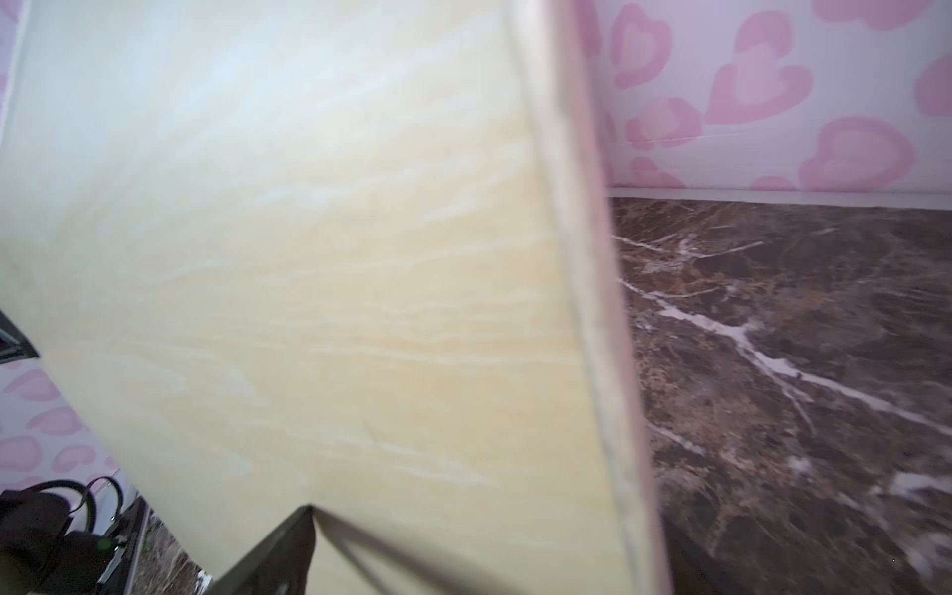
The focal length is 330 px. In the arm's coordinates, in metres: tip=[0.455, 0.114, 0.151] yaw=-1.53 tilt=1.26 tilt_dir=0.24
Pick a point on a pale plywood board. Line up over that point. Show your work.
Pale plywood board: pixel (285, 294)
Going straight down, the gripper lands at: (474, 488)
Gap right in the image: about -0.001 m
Gap up in the image: about 0.015 m
Image right, in the arm's axes = (cos(yaw), sin(yaw)) = (cos(-1.53), sin(-1.53)) = (0.041, -0.999)
Image up, in the arm's axes = (-sin(yaw), cos(yaw)) = (0.999, 0.041)
Move = gap right * image right + gap up * image up = -0.001 * (0.041, -0.999) + 0.015 * (0.999, 0.041) = (0.015, 0.002) m
Target = tip + move = (0.455, 0.114) + (0.015, 0.002) = (0.470, 0.116) m
Length of the move = sqrt(0.015^2 + 0.002^2) = 0.015 m
Lined up already (within 0.02 m)? 0.015 < 0.02, so yes
